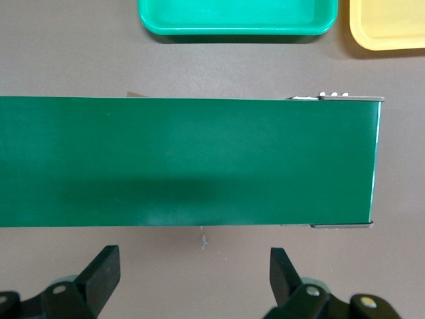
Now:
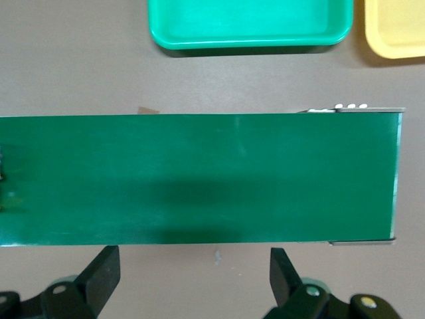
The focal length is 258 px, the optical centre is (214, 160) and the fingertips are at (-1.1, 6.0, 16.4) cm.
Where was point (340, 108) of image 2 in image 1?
[323, 96]
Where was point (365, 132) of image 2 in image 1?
[346, 119]
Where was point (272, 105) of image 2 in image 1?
[259, 93]
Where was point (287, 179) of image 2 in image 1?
[272, 163]
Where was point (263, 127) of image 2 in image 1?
[249, 113]
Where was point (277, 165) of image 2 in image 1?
[263, 150]
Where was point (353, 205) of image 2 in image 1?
[334, 189]
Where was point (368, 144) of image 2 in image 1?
[349, 131]
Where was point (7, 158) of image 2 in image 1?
out of view
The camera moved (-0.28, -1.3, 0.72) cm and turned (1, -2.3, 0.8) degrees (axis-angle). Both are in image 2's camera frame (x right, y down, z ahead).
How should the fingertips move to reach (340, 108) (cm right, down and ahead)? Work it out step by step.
Match in image 1: (323, 96)
Lens distortion: small
With the camera's turn undone = (323, 96) rotated by (-1, 2.3, -0.8) degrees = (334, 98)
Shift in y = 98 − 108 = -10 px
Pixels from centre = 98 − 160 = -62 px
Depth = (focal length × move down − pixels from centre × move ahead) ÷ shift = (258 × (-1.3) − (-62) × 0.72) ÷ (-10) = (-335.4 − (-44.64)) ÷ (-10) = -290.76 ÷ (-10) = 29.1 cm
Right of the camera = (x − centre x) × depth ÷ focal length = (340 − 214) × 29.1 ÷ 258 = 14.2 cm
Down from the camera = (y − centre y) × depth ÷ focal length = (108 − 160) × 29.1 ÷ 258 = -5.9 cm
Offset = (right, down, depth) − fingertips = (14.2, -5.9, 29.1) − (-1.1, 6.0, 16.4) = (15.3, -11.9, 12.7) cm
Between the fingers? no
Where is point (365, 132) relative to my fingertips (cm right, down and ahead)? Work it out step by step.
Match in image 1: (346, 119)
Lens distortion: small
With the camera's turn undone = (346, 119) rotated by (-1, 2.3, -0.8) degrees = (358, 121)
Shift in y = 121 − 132 = -11 px
Pixels from centre = 121 − 160 = -39 px
Depth = (focal length × move down − pixels from centre × move ahead) ÷ shift = (258 × (-1.3) − (-39) × 0.72) ÷ (-11) = (-335.4 − (-28.08)) ÷ (-11) = -307.32 ÷ (-11) = 27.9 cm
Right of the camera ≈ 16.5 cm
Down from the camera ≈ -3.1 cm
Offset = (right, down, depth) − fingertips = (16.5, -3.1, 27.9) − (-1.1, 6.0, 16.4) = (17.6, -9.1, 11.5) cm
Between the fingers? no
